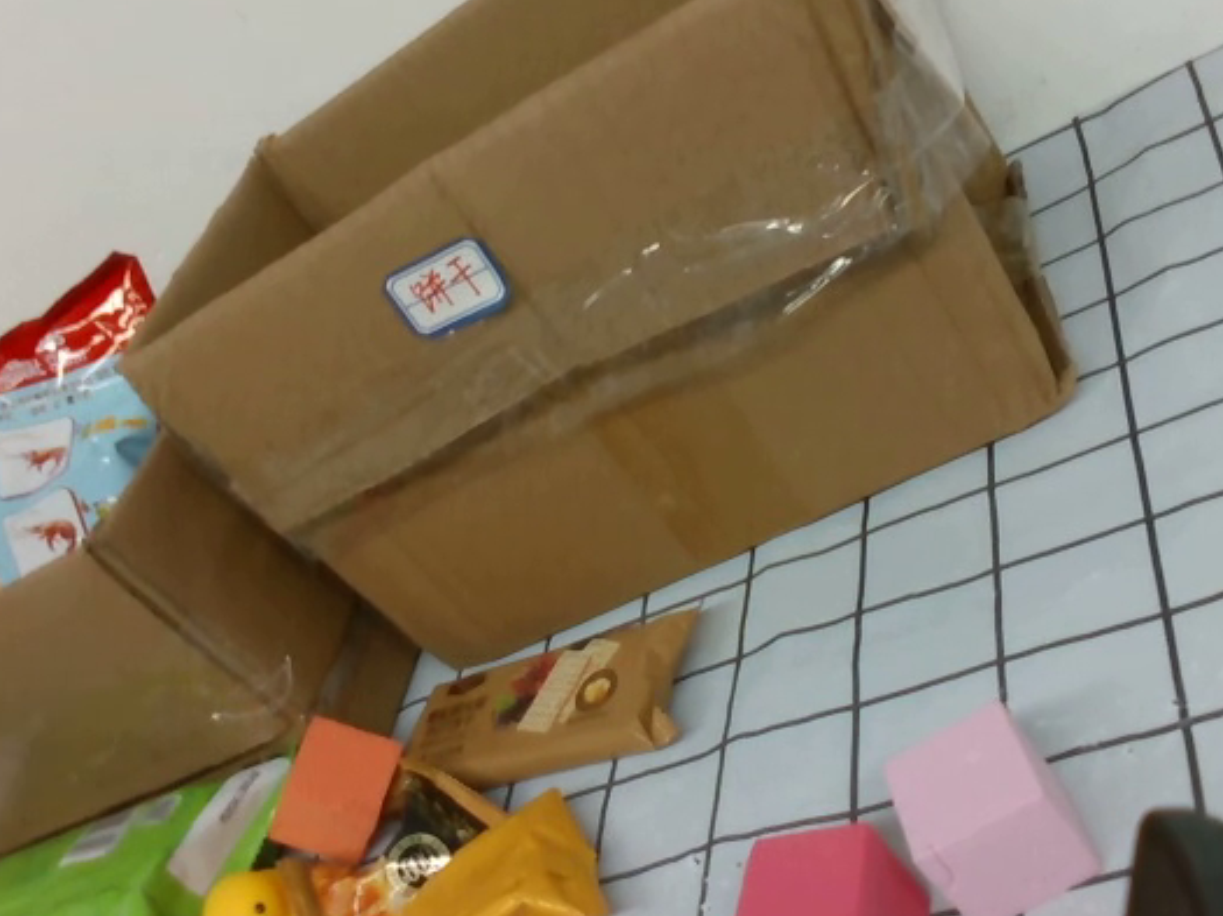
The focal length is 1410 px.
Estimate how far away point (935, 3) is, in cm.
53.7
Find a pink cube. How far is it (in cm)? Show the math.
Location: (988, 814)
Edge pixels: (937, 736), (1035, 908)
Size in the image = sqrt((1035 - 937)^2 + (908 - 736)^2) = 198 px
Physical size ≈ 4.8 cm
Depth = focal length * physical size / size in the image = 1410 * 4.8 / 198 = 34.2 cm
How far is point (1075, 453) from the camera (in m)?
0.465
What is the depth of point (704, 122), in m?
0.405
